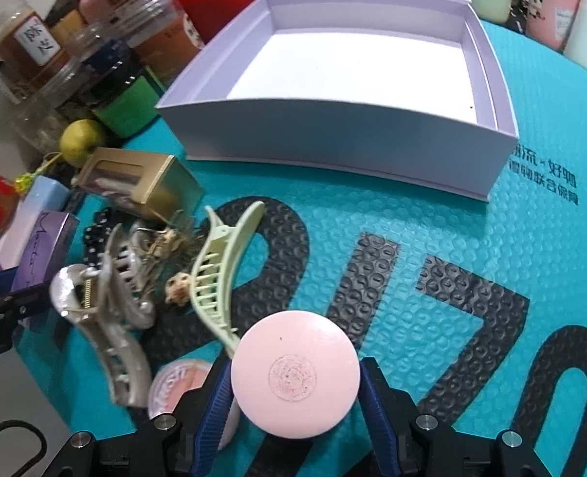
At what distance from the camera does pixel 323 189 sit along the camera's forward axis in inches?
7.42

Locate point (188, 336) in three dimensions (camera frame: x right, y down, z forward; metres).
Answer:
(-0.063, 0.057, 0.164)

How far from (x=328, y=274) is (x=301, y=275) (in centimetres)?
1.5

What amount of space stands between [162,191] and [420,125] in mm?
151

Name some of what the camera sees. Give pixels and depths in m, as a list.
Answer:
- open lilac box (351, 147): 0.170 m
- round pink compact (295, 374): 0.096 m
- mat (473, 264): 0.148 m

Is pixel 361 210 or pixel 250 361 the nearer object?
pixel 250 361

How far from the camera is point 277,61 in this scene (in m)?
0.27

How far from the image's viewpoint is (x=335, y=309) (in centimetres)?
15.4

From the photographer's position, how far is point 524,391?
0.363 feet

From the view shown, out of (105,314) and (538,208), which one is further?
(538,208)

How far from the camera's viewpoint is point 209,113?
0.17m

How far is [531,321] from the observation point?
0.13 meters

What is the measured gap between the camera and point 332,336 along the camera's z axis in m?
0.10

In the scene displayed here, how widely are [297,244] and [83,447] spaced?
147mm

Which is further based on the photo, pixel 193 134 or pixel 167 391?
pixel 193 134

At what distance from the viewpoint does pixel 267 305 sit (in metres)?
0.16

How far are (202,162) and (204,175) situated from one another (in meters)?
0.01

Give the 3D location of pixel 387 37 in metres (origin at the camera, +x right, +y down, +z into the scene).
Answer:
(0.098, -0.221, 0.260)
